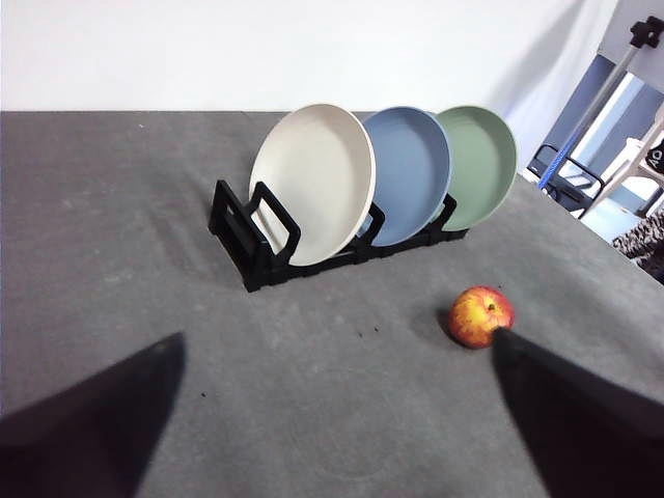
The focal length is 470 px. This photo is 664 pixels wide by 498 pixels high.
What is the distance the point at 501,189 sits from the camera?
0.698 m

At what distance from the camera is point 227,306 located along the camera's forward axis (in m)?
0.529

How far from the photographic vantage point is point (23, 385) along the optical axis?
1.303 feet

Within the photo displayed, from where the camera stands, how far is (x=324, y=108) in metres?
0.575

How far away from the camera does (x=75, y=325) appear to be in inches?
17.86

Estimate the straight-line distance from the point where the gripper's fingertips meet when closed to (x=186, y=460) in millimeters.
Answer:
326

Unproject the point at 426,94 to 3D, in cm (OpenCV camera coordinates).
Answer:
(21.4, -38.1, 115.9)

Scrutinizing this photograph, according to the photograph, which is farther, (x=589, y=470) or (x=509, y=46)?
(x=509, y=46)

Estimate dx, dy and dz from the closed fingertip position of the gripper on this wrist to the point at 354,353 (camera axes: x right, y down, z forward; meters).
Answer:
(0.017, 0.090, 0.399)

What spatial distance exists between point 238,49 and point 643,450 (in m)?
0.856

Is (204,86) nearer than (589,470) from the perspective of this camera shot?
No

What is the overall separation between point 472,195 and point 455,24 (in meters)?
0.521

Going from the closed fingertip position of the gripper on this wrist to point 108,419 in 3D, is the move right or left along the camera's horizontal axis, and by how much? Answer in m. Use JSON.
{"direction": "left", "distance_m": 0.045}

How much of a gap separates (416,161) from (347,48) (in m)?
0.403

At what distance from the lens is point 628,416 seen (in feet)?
0.273

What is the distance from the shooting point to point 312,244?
57.5cm

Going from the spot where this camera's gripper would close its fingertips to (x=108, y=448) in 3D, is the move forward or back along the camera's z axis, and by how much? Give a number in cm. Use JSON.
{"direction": "back", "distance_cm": 3.9}

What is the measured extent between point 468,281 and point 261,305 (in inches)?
12.78

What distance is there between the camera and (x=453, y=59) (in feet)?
3.676

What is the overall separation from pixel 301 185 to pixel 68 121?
37.3 centimetres

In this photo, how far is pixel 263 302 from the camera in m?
0.550

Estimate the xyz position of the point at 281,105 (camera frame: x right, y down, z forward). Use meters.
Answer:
(-0.116, -0.291, 0.947)

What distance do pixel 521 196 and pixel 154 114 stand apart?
72.4cm

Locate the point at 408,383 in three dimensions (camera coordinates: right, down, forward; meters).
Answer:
(0.076, 0.148, 0.522)

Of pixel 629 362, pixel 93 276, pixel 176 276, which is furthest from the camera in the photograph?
pixel 629 362

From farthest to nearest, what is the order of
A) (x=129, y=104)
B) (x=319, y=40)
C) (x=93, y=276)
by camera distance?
(x=319, y=40) → (x=129, y=104) → (x=93, y=276)

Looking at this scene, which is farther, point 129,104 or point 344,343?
point 129,104
